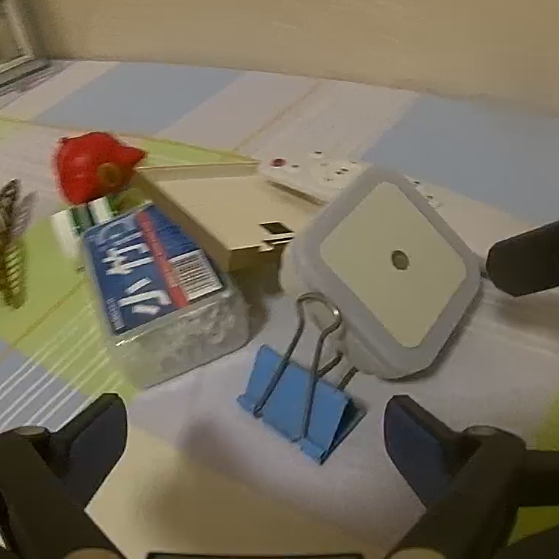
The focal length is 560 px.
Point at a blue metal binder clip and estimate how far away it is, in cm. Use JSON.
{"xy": [310, 412], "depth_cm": 18.6}
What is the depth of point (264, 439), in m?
0.20
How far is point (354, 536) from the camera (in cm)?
16.2
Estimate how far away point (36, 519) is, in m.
0.07
